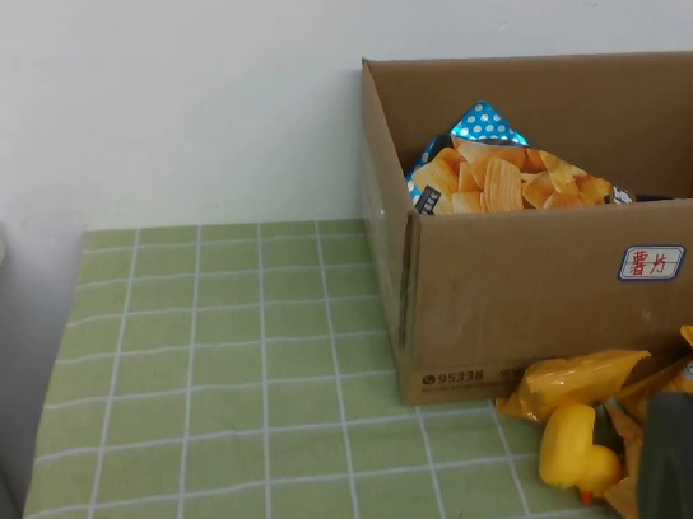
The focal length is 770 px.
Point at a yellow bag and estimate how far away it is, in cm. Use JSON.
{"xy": [590, 378], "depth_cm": 44.8}
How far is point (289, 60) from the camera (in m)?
0.582
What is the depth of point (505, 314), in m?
0.455
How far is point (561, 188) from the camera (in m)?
0.575
